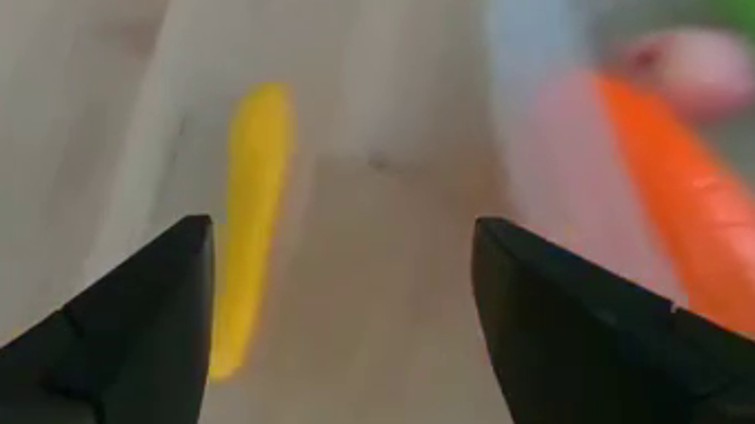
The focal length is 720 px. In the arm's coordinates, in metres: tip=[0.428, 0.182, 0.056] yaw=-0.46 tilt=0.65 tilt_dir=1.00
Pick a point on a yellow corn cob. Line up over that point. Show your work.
Yellow corn cob: pixel (247, 229)
Going straight down, the gripper lands at: (318, 277)
Offset right in the picture ~ -0.017 m
Offset up in the picture ~ 0.009 m
Picture right, in the arm's axes = (cos(yaw), sin(yaw)) = (cos(-0.46), sin(-0.46)) = (0.896, -0.444)
Picture up, in the arm's axes = (-sin(yaw), cos(yaw)) = (0.444, 0.896)
Move = offset right * picture right + offset up * picture up = -0.017 * (0.896, -0.444) + 0.009 * (0.444, 0.896) = (-0.011, 0.016) m
New position = tip + move = (0.428, 0.182) + (-0.011, 0.016) = (0.417, 0.198) m
Distance to move = sqrt((-0.011)**2 + 0.016**2) = 0.019 m
Lined up before the move (within 0.02 m)? 0.019 < 0.02, so yes
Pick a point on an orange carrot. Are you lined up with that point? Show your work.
Orange carrot: pixel (711, 223)
Going straight down, the gripper lands at: (318, 277)
Offset right in the picture ~ 0.071 m
Offset up in the picture ~ 0.008 m
Picture right, in the arm's axes = (cos(yaw), sin(yaw)) = (cos(-0.46), sin(-0.46)) = (0.896, -0.444)
Picture up, in the arm's axes = (-sin(yaw), cos(yaw)) = (0.444, 0.896)
Move = offset right * picture right + offset up * picture up = 0.071 * (0.896, -0.444) + 0.008 * (0.444, 0.896) = (0.067, -0.024) m
New position = tip + move = (0.428, 0.182) + (0.067, -0.024) = (0.495, 0.158) m
Distance to move = sqrt(0.067**2 + (-0.024)**2) = 0.071 m
Lined up (within 0.02 m)? 0.071 >= 0.02, so no
